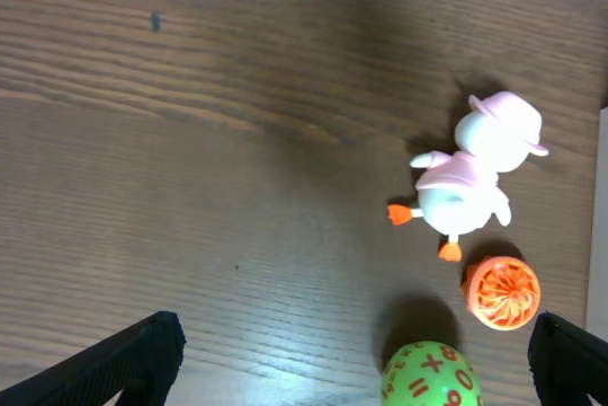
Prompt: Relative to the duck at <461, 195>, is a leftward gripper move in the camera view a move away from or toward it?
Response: Away from

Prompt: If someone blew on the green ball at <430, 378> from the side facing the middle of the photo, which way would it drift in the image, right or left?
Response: Right

